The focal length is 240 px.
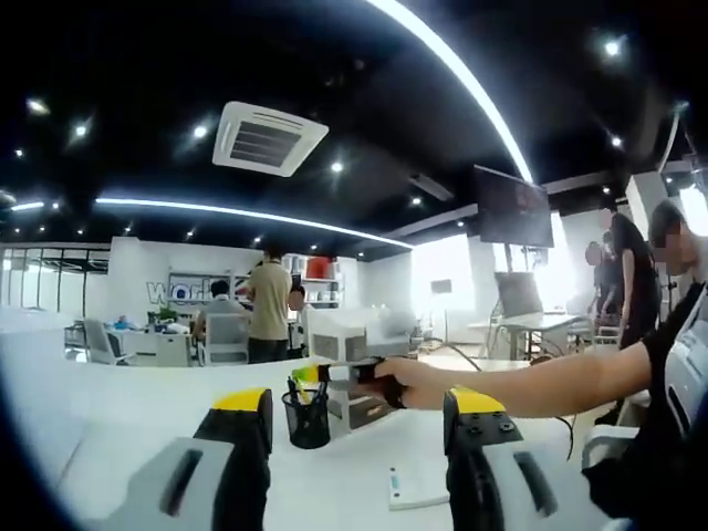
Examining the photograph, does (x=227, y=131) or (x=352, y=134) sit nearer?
(x=227, y=131)

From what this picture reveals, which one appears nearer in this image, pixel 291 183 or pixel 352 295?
pixel 291 183

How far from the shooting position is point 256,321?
75.50 inches

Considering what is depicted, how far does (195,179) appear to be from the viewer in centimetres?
239.9

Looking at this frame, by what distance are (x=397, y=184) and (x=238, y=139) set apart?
252.6 cm

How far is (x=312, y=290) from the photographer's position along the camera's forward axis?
5804mm

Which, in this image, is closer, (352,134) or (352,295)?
(352,134)

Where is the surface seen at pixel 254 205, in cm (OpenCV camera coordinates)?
(-180.9, -132.4, 367.3)

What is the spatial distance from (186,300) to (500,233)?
5172 mm

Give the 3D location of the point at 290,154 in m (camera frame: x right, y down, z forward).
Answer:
(-0.646, -1.206, 1.933)

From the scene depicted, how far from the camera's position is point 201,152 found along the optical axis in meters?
1.945

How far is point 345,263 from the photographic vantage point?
6.363 m

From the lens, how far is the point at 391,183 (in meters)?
3.408

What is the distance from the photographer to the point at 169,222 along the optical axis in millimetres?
3402

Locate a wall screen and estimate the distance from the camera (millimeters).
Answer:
[513,207], 878 millimeters

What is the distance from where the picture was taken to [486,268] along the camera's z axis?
4583 millimetres

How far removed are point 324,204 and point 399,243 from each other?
242.9 centimetres

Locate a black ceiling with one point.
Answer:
[332,65]

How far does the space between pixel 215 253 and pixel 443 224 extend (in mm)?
5189
